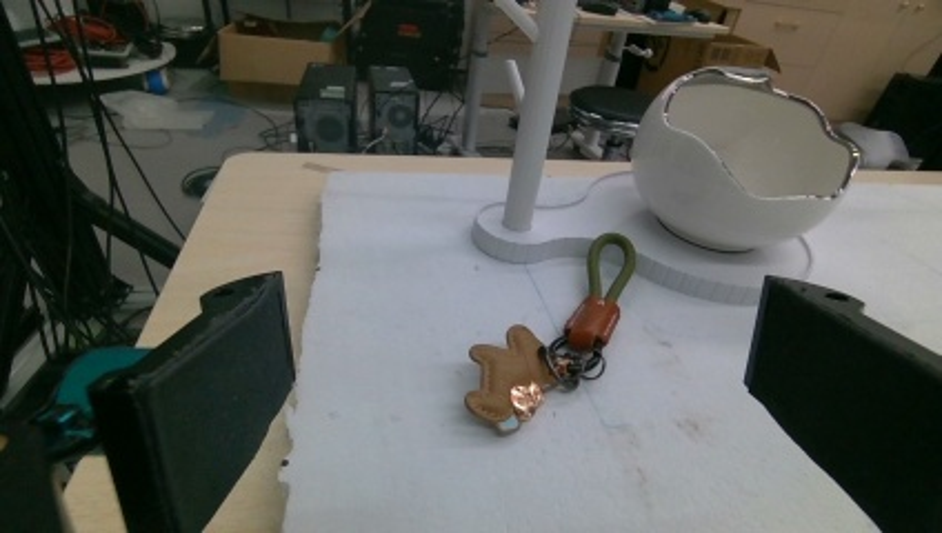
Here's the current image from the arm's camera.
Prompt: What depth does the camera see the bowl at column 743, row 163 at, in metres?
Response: 0.369 m

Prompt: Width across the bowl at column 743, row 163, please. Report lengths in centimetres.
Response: 12.6 cm

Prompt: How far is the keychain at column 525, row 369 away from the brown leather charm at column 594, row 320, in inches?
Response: 2.2 in

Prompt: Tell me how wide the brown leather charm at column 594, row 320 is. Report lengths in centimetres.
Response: 2.3 cm

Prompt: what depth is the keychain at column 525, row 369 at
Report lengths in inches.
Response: 8.8 in

